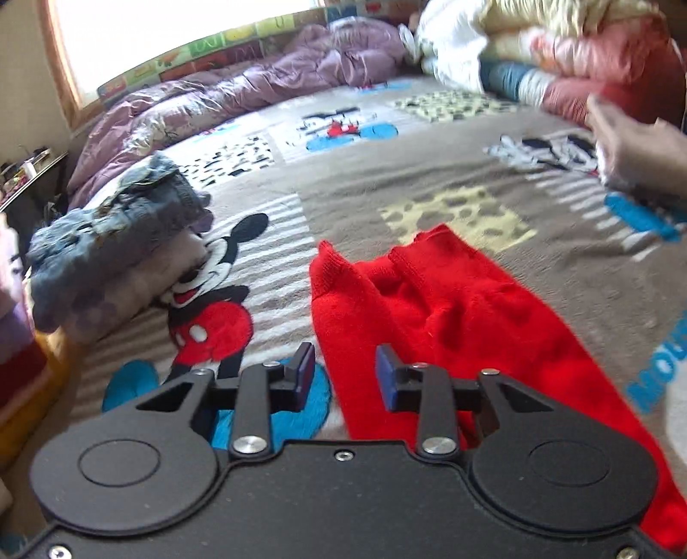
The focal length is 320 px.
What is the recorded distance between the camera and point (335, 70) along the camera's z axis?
1.087m

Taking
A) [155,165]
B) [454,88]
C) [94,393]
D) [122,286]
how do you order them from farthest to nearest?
[454,88] → [155,165] → [122,286] → [94,393]

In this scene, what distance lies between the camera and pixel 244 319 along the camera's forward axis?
0.271m

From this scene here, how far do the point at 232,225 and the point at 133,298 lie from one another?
0.530 feet

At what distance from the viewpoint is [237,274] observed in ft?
1.043

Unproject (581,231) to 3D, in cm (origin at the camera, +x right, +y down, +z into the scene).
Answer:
(25.5, -5.0, 27.5)

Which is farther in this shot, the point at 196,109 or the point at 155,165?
the point at 196,109

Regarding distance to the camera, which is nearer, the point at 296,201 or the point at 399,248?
the point at 399,248

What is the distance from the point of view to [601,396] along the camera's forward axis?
0.146m

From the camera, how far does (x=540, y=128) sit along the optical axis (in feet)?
1.642

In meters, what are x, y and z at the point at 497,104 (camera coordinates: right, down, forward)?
(0.380, -0.434, 0.653)

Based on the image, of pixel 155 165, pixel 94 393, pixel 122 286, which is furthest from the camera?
pixel 155 165

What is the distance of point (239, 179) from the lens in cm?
52.8

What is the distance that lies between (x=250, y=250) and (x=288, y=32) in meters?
1.422

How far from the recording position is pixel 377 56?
103.9 centimetres

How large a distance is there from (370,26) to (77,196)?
1474 millimetres

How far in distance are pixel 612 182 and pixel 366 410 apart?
1.469 ft

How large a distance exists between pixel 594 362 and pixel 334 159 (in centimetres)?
46.2

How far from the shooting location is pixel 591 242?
0.260 metres

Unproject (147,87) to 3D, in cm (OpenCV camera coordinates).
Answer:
(-94.3, -90.3, 110.6)

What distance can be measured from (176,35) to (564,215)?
173.5 centimetres

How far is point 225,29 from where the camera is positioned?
1087mm

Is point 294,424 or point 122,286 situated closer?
point 294,424
